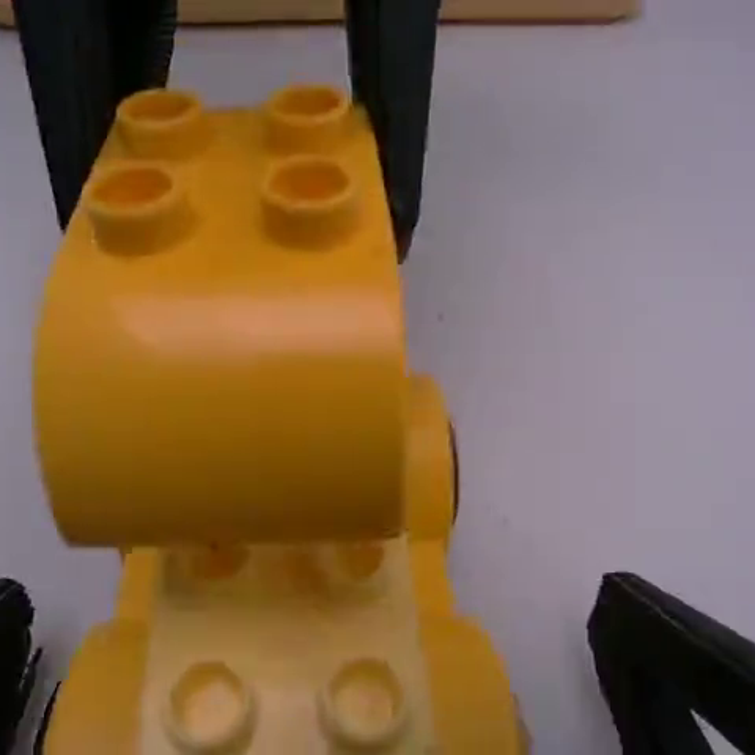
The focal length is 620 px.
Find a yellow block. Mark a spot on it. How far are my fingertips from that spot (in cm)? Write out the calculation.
Where the fingertips would meet: pixel (314, 611), depth ≈ 9.5 cm
Yellow block: pixel (222, 378), depth ≈ 5.1 cm
Forward = object depth − fingertip depth = 5.1 − 9.5 = -4.4 cm
Right of the fingertips ≈ -0.8 cm
Down from the fingertips ≈ -3.5 cm
Distance = √(forward² + right² + down²) = √((-4.4)² + (-0.8)² + (-3.5)²) = 5.7 cm
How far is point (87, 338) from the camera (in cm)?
5.1
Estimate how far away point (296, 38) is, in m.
0.319
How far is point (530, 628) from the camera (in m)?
0.111
